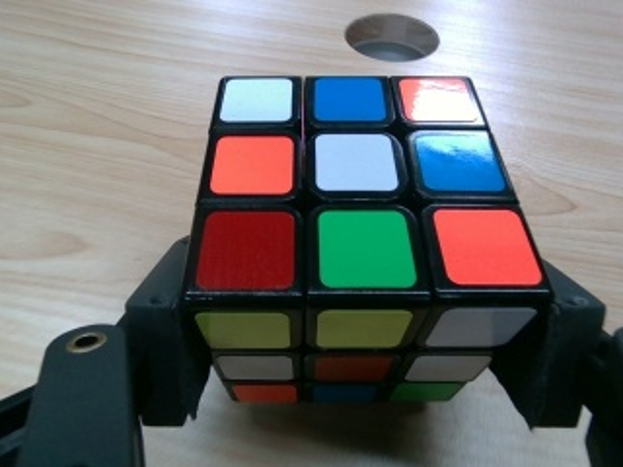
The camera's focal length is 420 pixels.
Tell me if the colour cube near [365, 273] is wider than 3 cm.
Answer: Yep
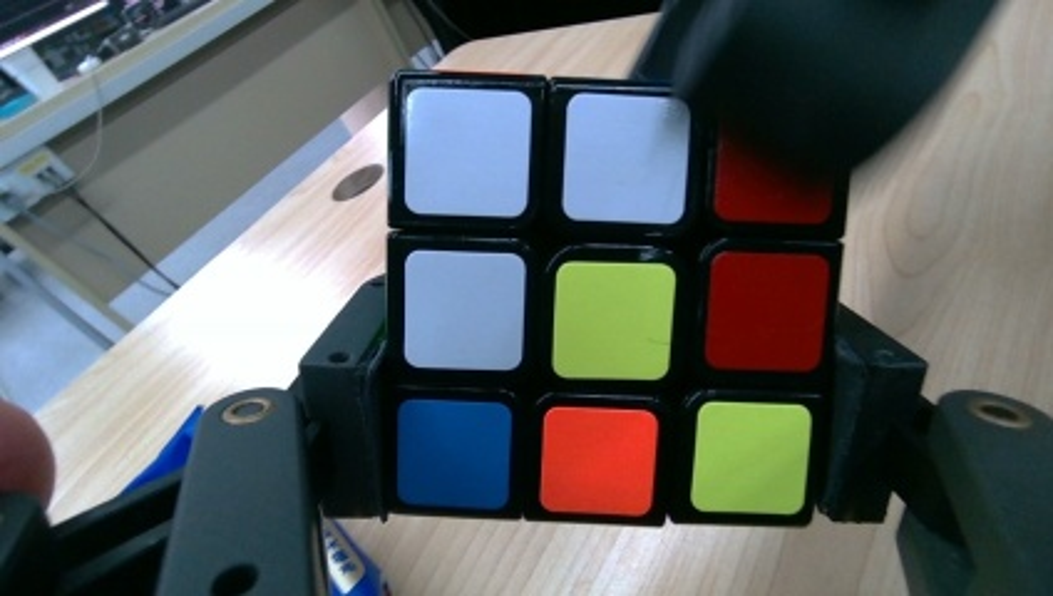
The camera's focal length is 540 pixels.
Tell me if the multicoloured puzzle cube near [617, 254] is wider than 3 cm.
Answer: Yep
